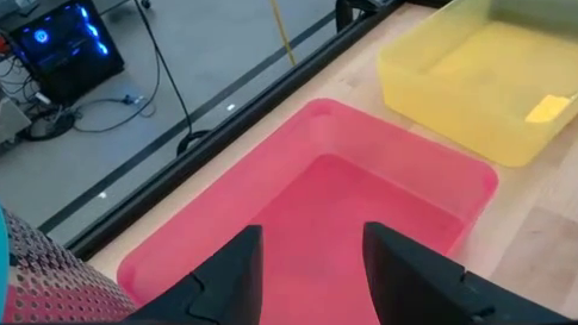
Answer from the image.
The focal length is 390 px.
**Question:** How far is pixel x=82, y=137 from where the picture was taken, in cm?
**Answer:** The camera is 197.9 cm from pixel x=82, y=137.

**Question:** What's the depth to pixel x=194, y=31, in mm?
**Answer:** Roughly 2617 mm from the viewpoint.

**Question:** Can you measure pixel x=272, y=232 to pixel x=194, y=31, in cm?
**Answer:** 252.3 cm

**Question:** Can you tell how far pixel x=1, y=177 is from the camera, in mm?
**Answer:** It's roughly 1847 mm from the lens.

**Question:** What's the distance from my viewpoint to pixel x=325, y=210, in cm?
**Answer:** Roughly 38.0 cm from the viewpoint.

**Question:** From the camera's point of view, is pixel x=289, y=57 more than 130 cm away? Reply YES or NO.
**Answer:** YES

